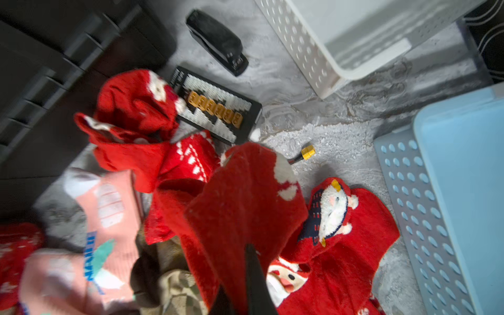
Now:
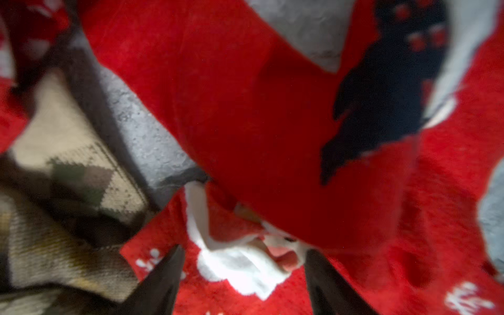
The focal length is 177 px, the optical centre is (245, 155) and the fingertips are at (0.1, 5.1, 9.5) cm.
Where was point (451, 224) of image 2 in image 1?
[355, 278]
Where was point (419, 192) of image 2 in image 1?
[343, 261]
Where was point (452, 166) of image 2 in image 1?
[361, 252]
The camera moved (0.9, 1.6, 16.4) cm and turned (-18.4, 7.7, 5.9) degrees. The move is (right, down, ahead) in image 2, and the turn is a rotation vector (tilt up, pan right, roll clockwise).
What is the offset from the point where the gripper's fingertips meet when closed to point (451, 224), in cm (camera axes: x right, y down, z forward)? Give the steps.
In image 1: (355, 278)
Lens distortion: small
Corrected for the turn = (355, 278) rotated by (18.4, -7.7, -5.9) degrees = (320, 194)
Disparity in x = 320 - 451 = -131 px
Pixels from centre = 320 - 245 = 75 px
Depth = (focal length × move right - pixels from centre × move ahead) / disparity = (177 × 0.9 - 75 × 16.4) / (-131) = (159.3 - 1230) / (-131) = -1070.7 / (-131) = 8.2 cm
Right of the camera ≈ 9.6 cm
Down from the camera ≈ 3.0 cm
From the fingertips = (right, down, depth) - fingertips = (9.6, 3.0, 8.2) - (0.1, 5.1, 9.5) = (9.5, -2.1, -1.3) cm
Between the fingers? no
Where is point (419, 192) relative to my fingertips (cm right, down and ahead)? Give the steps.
In image 1: (343, 261)
Lens distortion: small
Corrected for the turn = (343, 261) rotated by (18.4, -7.7, -5.9) degrees = (311, 183)
Disparity in x = 311 - 419 = -108 px
Pixels from centre = 311 - 245 = 66 px
Depth = (focal length × move right - pixels from centre × move ahead) / disparity = (177 × 0.9 - 66 × 16.4) / (-108) = (159.3 - 1082.4) / (-108) = -923.1 / (-108) = 8.5 cm
Right of the camera = (x - centre x) × depth / focal length = (419 - 245) × 8.5 / 177 = 8.4 cm
Down from the camera = (y - centre y) × depth / focal length = (192 - 155) × 8.5 / 177 = 1.8 cm
From the fingertips = (right, down, depth) - fingertips = (8.4, 1.8, 8.5) - (0.1, 5.1, 9.5) = (8.3, -3.3, -1.0) cm
Between the fingers? no
